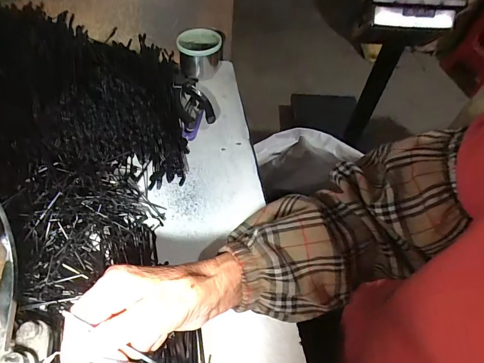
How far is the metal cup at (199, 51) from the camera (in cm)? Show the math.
Opposite edges: (199, 28), (199, 80)
True size ≈ 8.5 cm
Size in the image = 80 − 28 = 52 px
Focal length ≈ 330 px
Distance from the camera = focal length × true size / size in the image = 330 × 8.5 / 52 = 53.9 cm
